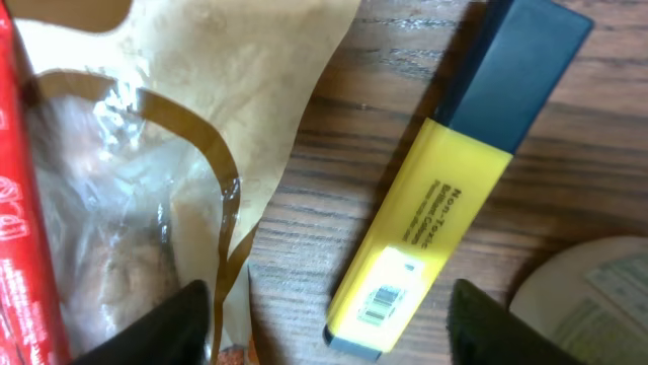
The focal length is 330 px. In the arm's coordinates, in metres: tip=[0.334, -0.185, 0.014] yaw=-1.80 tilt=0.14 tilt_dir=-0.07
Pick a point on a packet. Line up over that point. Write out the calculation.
Packet: pixel (167, 82)
Where the gripper would land: (323, 261)
Error right in the image ≈ -0.042 m
Error up in the image ≈ 0.059 m
Image right, in the arm's axes = (cos(yaw), sin(yaw)) = (cos(-1.80), sin(-1.80)) = (-0.227, -0.974)
Image up, in the arm's axes = (-sin(yaw), cos(yaw)) = (0.974, -0.227)
Move = error right × image right + error up × image up = -0.042 × (-0.227, -0.974) + 0.059 × (0.974, -0.227) = (0.067, 0.028) m
Goal = tip + move = (0.334, -0.185) + (0.067, 0.028) = (0.401, -0.157) m
Distance to move = √(0.067² + 0.028²) = 0.073 m
Lined up to begin with (within 0.02 m)? 0.073 ≥ 0.02, so no
